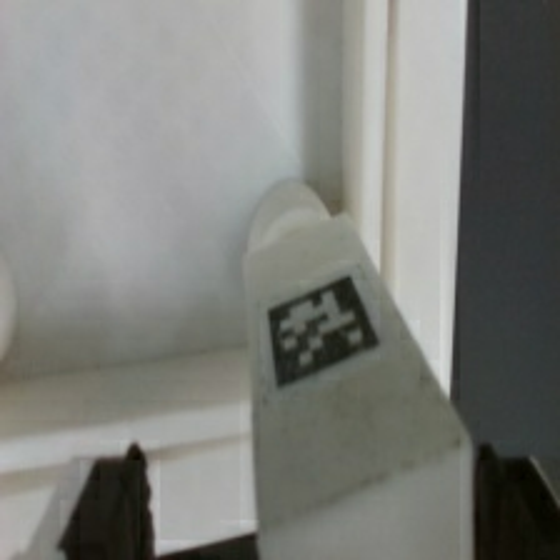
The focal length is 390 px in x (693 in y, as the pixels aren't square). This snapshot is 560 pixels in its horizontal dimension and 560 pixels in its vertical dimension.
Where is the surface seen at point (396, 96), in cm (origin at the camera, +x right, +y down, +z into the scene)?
(3.3, -2.9, 11.6)

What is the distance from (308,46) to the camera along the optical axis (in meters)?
0.137

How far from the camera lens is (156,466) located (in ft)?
0.422

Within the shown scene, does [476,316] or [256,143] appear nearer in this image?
[256,143]

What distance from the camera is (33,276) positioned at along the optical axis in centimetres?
14.1

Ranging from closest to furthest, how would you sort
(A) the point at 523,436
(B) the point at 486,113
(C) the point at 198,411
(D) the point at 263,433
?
(D) the point at 263,433, (C) the point at 198,411, (B) the point at 486,113, (A) the point at 523,436

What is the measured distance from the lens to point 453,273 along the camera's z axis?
0.127m

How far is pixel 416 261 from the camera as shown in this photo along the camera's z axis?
4.95 inches

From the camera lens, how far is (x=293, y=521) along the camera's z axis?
5.4cm

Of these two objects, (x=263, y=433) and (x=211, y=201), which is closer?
(x=263, y=433)

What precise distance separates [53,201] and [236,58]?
0.069 m

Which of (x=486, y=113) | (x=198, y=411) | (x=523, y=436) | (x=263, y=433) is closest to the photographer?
(x=263, y=433)

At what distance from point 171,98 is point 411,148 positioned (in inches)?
3.13

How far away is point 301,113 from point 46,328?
0.336 ft

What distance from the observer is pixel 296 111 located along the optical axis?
0.459 feet

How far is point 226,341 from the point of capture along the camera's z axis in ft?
0.497

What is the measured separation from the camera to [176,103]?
0.136 meters

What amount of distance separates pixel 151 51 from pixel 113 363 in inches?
2.61

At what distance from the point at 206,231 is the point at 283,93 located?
3.9 cm

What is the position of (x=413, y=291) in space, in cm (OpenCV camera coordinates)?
(4.2, 0.3, 12.7)

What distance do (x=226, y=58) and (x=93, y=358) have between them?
0.261 feet

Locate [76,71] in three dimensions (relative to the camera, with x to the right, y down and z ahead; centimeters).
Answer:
(-6.8, -3.8, 13.1)
